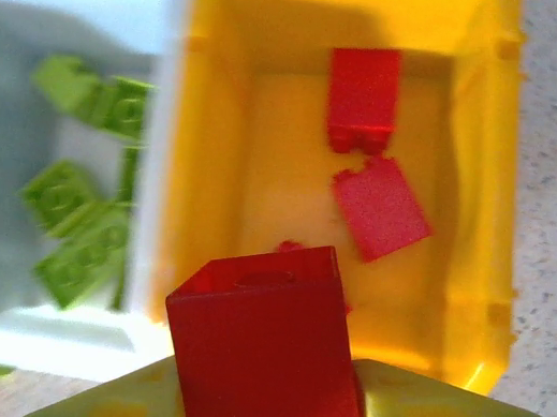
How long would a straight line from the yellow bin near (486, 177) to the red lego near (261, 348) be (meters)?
Roughly 0.105 meters
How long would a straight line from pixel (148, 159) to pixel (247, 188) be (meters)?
Roughly 0.076 meters
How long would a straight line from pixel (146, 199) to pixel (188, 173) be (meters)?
Roughly 0.019 meters
